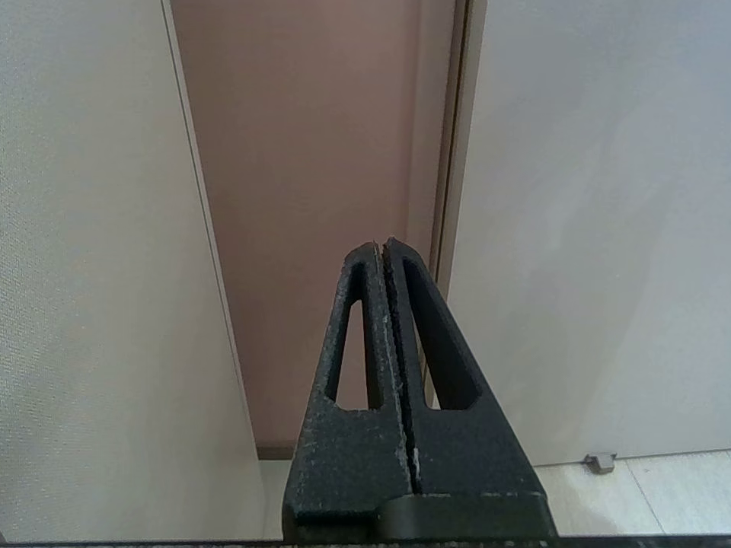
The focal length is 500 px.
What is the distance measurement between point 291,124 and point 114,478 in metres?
0.44

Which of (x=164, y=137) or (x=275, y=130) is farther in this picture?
(x=275, y=130)

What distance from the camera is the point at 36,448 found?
22.0cm

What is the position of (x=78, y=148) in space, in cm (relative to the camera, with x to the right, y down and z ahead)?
(-16.3, -7.2, 26.9)

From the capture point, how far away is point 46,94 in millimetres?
236

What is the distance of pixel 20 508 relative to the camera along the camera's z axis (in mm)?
207

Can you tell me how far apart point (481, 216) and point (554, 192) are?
3.28 inches

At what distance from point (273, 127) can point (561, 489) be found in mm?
781

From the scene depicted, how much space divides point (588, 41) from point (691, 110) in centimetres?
14.4

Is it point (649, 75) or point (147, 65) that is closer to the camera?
point (147, 65)

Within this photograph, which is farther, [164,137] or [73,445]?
[164,137]

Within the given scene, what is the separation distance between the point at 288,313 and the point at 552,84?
478mm

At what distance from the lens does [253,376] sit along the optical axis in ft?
2.76

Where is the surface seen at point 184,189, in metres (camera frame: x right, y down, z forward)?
(-0.173, -0.081, 0.461)

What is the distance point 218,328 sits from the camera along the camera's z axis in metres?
0.58

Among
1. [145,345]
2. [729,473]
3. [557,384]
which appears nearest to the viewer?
[145,345]

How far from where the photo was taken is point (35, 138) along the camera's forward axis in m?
0.23

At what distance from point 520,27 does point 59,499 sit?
19.82 inches

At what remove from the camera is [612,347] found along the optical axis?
717mm

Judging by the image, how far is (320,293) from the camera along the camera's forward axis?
74.7 cm

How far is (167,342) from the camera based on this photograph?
1.332 ft

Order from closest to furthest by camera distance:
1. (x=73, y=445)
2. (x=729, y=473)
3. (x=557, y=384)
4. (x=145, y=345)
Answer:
(x=73, y=445) < (x=145, y=345) < (x=557, y=384) < (x=729, y=473)

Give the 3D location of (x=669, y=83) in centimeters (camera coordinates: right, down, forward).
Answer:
(30.2, -19.0, 50.2)
